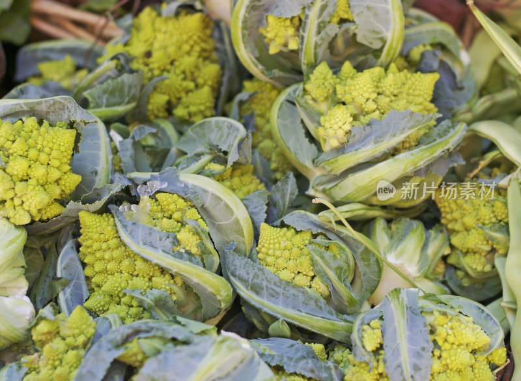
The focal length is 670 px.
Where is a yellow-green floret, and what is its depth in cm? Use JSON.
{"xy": [366, 99], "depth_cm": 57.5}
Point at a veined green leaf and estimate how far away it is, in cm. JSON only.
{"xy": [389, 166], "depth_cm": 55.6}
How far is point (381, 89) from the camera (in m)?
0.581
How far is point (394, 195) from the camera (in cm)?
57.9
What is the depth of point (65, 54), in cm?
74.8
